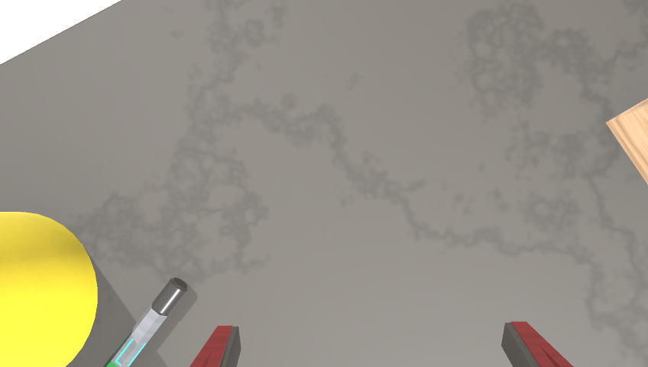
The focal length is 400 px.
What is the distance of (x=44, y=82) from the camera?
6.83 inches

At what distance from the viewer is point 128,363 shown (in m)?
0.16

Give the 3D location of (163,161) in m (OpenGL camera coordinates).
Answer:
(-0.067, 0.009, -0.167)

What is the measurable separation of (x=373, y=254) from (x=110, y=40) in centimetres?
14.4

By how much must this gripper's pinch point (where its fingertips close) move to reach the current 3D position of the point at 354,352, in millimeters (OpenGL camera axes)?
(0, -27, -53)

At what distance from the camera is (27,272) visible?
0.13 metres

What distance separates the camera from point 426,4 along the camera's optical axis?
16.5 cm

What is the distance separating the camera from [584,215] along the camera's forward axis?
6.08 inches

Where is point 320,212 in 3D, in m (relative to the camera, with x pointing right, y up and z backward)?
(-0.001, -0.012, -0.161)

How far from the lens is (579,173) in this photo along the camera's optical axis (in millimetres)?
156

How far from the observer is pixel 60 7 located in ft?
2.75

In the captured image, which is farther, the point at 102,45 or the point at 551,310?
the point at 102,45

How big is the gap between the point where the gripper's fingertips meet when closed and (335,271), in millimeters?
57

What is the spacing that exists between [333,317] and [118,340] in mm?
88

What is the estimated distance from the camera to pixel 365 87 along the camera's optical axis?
164 mm

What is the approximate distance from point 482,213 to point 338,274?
6.2cm

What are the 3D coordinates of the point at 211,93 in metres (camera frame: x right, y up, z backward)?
(-0.047, 0.038, -0.168)

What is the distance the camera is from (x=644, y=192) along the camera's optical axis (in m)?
0.15

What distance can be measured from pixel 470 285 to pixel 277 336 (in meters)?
0.08

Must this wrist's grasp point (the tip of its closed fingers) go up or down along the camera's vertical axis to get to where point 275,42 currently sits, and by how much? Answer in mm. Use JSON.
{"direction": "up", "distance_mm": 98}

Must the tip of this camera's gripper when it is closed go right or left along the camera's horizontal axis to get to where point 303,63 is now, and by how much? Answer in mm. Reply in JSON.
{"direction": "left", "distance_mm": 20}

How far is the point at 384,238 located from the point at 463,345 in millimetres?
50
